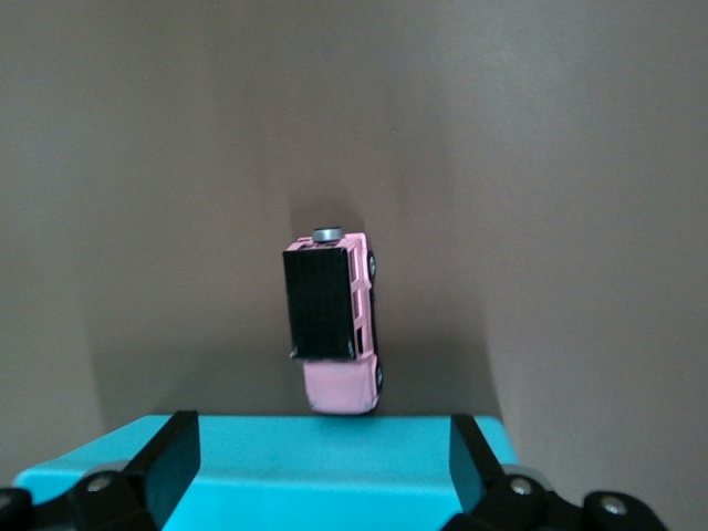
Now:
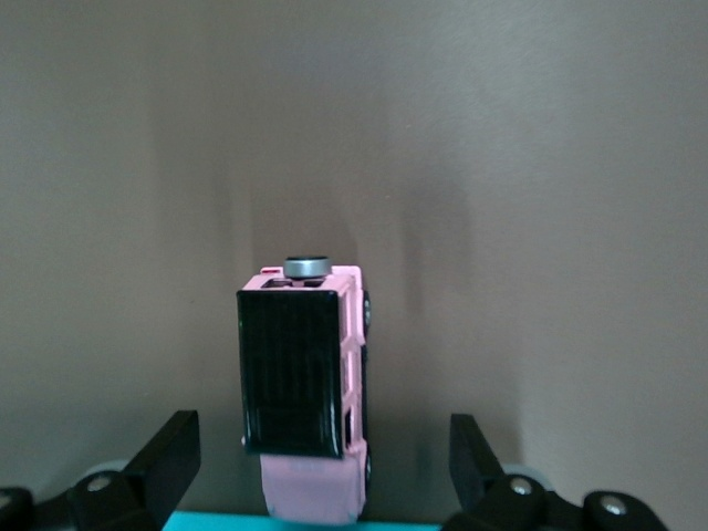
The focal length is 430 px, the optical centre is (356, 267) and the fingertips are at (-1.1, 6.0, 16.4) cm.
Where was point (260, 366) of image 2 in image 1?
[300, 300]
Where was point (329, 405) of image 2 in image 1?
[344, 323]
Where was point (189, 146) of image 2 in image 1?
[244, 150]
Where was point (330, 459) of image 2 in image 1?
[349, 363]
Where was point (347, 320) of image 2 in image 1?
[356, 268]
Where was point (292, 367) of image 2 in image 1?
[321, 298]
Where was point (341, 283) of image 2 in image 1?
[350, 243]
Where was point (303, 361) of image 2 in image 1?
[327, 295]
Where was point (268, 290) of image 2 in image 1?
[302, 250]
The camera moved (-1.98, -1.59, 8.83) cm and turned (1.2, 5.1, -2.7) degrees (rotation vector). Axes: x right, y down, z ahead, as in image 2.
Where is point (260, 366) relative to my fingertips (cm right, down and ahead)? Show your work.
In image 1: (300, 300)
Lens distortion: small
With the camera's turn undone = (300, 300) rotated by (-1.2, -5.1, 2.7) degrees = (259, 306)
Parallax in y = 306 - 366 = -60 px
Pixels from centre = 306 - 267 = 39 px
Depth = (focal length × move down - pixels from centre × move ahead) / parallax = (430 × (-1.59) - 39 × 8.83) / (-60) = (-683.7 - 344.37) / (-60) = -1028.07 / (-60) = 17.1 cm
Right of the camera = (x - centre x) × depth / focal length = (260 - 356) × 17.1 / 430 = -3.8 cm
Down from the camera = (y - centre y) × depth / focal length = (366 - 267) × 17.1 / 430 = 3.9 cm
Offset = (right, down, depth) - fingertips = (-3.8, 3.9, 17.1) - (-1.1, 6.0, 16.4) = (-2.7, -2.1, 0.7) cm
Between the fingers? no
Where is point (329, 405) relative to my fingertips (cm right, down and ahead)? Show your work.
In image 1: (344, 323)
Lens distortion: small
With the camera's turn undone = (344, 323) rotated by (-1.2, -5.1, 2.7) degrees = (303, 331)
Parallax in y = 331 - 405 = -74 px
Pixels from centre = 331 - 267 = 64 px
Depth = (focal length × move down - pixels from centre × move ahead) / parallax = (430 × (-1.59) - 64 × 8.83) / (-74) = (-683.7 - 565.12) / (-74) = -1248.82 / (-74) = 16.9 cm
Right of the camera = (x - centre x) × depth / focal length = (329 - 356) × 16.9 / 430 = -1.1 cm
Down from the camera = (y - centre y) × depth / focal length = (405 - 267) × 16.9 / 430 = 5.4 cm
Offset = (right, down, depth) - fingertips = (-1.1, 5.4, 16.9) - (-1.1, 6.0, 16.4) = (0.0, -0.6, 0.5) cm
Between the fingers? maybe
